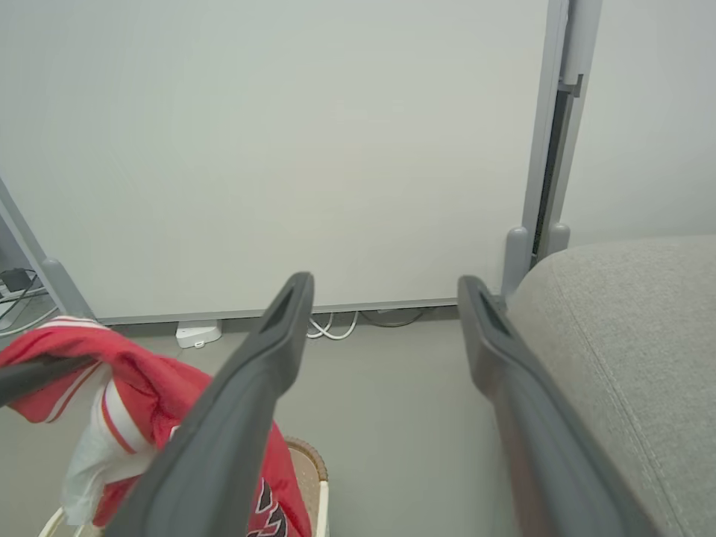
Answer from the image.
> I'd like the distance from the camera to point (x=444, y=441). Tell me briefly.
Approximately 23.1 in.
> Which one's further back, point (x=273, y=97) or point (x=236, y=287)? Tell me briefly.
Farther: point (x=236, y=287)
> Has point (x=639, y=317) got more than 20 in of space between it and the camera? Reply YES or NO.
NO.
